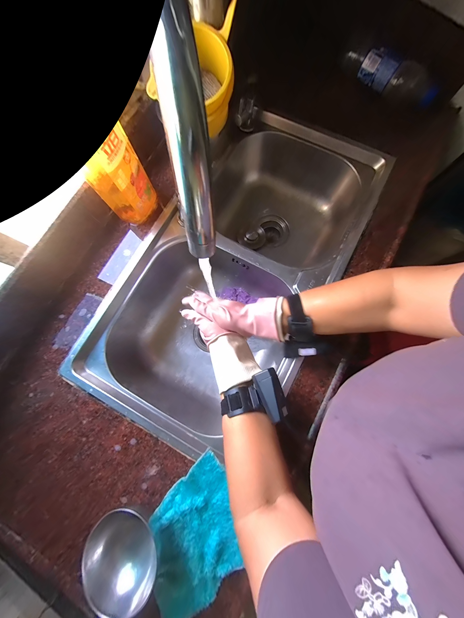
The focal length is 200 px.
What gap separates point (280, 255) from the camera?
59.3 centimetres

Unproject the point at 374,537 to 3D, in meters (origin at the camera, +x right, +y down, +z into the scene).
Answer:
(0.097, 0.156, 0.134)

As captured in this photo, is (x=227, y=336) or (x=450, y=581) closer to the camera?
(x=450, y=581)

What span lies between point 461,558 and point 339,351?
27.1cm

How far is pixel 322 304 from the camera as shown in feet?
0.906

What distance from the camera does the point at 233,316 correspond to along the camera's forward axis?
0.326 meters

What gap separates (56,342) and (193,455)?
0.336m

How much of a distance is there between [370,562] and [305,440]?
0.730 ft

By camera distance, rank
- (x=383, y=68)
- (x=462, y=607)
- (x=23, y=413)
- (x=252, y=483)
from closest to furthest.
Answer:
(x=462, y=607)
(x=252, y=483)
(x=23, y=413)
(x=383, y=68)

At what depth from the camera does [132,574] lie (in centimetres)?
27.8

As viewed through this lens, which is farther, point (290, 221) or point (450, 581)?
point (290, 221)

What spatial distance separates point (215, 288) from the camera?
566 mm

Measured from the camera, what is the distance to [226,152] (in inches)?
19.01

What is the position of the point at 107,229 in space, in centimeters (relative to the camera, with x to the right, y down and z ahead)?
(-26.0, -16.6, 40.9)

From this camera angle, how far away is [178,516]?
31.2 cm

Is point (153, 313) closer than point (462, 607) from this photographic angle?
No

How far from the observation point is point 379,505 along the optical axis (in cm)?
14.0

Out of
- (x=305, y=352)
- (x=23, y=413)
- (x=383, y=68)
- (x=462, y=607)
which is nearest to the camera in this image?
(x=462, y=607)

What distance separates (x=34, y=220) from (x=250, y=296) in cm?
51.3

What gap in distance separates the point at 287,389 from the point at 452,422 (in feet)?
0.715

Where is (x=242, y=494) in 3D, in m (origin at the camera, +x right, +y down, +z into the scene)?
(0.012, 0.213, 0.224)

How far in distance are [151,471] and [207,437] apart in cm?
10.6

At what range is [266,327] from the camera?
1.035 feet
